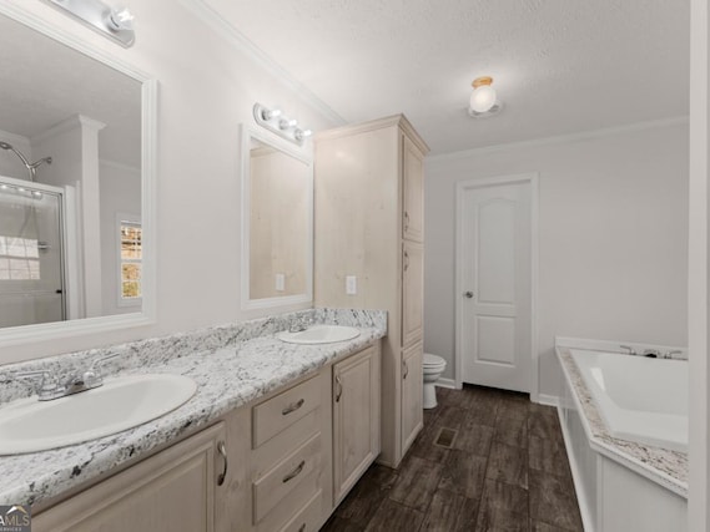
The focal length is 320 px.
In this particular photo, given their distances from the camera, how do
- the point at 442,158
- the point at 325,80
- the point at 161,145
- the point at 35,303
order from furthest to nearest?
the point at 442,158, the point at 325,80, the point at 161,145, the point at 35,303

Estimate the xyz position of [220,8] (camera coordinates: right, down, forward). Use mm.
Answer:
(-631, -1210, 1492)

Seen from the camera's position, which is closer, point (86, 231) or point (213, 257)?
point (86, 231)

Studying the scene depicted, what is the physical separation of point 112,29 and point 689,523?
6.42 ft

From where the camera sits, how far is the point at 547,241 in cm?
297

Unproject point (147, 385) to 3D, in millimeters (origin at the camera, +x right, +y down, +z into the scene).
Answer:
(-697, 403, 1070)

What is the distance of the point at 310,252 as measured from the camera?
2230 mm

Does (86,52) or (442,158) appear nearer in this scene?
(86,52)

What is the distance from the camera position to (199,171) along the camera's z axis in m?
1.49

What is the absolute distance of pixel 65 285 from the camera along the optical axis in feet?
3.52

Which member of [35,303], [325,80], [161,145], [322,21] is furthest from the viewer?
[325,80]

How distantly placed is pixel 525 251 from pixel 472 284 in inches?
23.2

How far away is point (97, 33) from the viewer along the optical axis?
1.14 m

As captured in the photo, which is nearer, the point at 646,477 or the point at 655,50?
the point at 646,477

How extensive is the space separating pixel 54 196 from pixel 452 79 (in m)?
2.15

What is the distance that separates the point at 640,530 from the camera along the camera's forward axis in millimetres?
1189

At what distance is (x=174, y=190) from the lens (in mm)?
1380

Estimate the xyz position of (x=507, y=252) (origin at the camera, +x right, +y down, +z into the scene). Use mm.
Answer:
(1501, -136, 3181)

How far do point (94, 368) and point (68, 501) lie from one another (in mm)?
549

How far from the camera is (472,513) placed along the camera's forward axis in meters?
1.63

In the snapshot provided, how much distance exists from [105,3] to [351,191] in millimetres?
1389

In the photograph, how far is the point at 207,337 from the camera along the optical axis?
57.9 inches

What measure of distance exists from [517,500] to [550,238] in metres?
2.15
